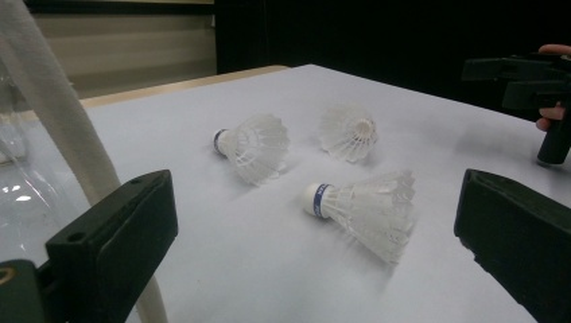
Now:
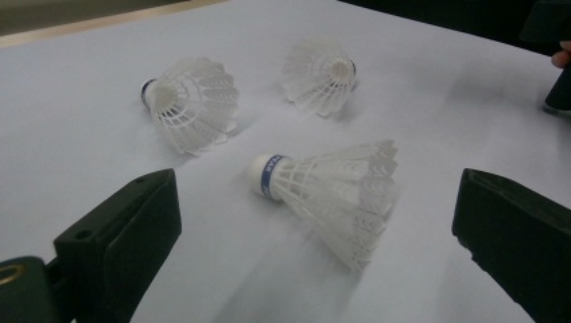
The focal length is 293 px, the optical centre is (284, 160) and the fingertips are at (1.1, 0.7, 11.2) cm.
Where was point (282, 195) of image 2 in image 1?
[330, 213]
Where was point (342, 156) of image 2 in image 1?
[374, 183]
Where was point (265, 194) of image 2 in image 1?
[316, 212]
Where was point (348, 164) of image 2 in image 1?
[378, 190]
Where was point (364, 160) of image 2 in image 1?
[390, 187]
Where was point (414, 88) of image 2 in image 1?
[424, 143]
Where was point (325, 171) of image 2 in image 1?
[362, 193]
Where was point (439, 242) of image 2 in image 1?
[453, 254]
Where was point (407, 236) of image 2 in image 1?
[426, 248]
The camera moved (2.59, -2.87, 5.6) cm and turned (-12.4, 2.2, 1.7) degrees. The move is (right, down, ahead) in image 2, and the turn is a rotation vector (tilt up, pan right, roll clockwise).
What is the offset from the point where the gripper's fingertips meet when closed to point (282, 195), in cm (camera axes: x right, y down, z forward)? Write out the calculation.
Same point in image 1: (330, 213)
Lens distortion: small
With the camera's turn undone = (330, 213) rotated by (12.4, -2.2, -1.7) degrees = (318, 148)
Shift in y = 148 - 195 = -47 px
Pixels from centre = 148 - 160 = -12 px
Depth = (focal length × move down - pixels from centre × move ahead) / shift = (293 × (-2.87) - (-12) × 5.6) / (-47) = (-840.91 - (-67.2)) / (-47) = -773.71 / (-47) = 16.5 cm
Right of the camera = (x - centre x) × depth / focal length = (282 - 284) × 16.5 / 293 = -0.1 cm
Down from the camera = (y - centre y) × depth / focal length = (195 - 160) × 16.5 / 293 = 2.0 cm
From the fingertips = (right, down, depth) - fingertips = (-0.1, 2.0, 16.5) - (1.1, 0.7, 11.2) = (-1.2, 1.3, 5.3) cm
Between the fingers? no
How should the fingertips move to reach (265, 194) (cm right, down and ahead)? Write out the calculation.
Same point in image 1: (316, 212)
Lens distortion: small
With the camera's turn undone = (316, 212) rotated by (12.4, -2.2, -1.7) degrees = (305, 147)
Shift in y = 147 - 194 = -47 px
Pixels from centre = 147 - 160 = -13 px
Depth = (focal length × move down - pixels from centre × move ahead) / shift = (293 × (-2.87) - (-13) × 5.6) / (-47) = (-840.91 - (-72.8)) / (-47) = -768.11 / (-47) = 16.3 cm
Right of the camera = (x - centre x) × depth / focal length = (265 - 284) × 16.3 / 293 = -1.1 cm
Down from the camera = (y - centre y) × depth / focal length = (194 - 160) × 16.3 / 293 = 1.9 cm
From the fingertips = (right, down, depth) - fingertips = (-1.1, 1.9, 16.3) - (1.1, 0.7, 11.2) = (-2.2, 1.2, 5.1) cm
Between the fingers? no
